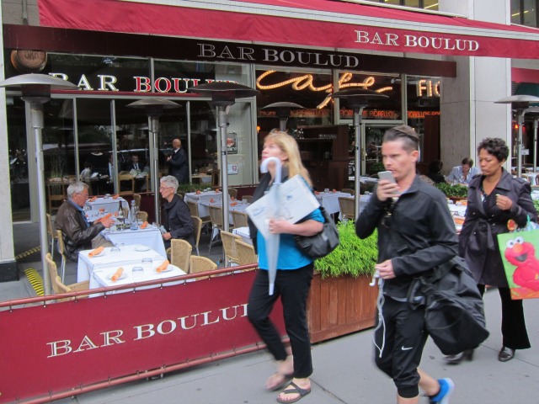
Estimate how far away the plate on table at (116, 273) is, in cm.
452.3
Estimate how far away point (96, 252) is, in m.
5.451
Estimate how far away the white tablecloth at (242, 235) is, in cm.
660.9
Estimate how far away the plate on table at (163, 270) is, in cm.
463.9
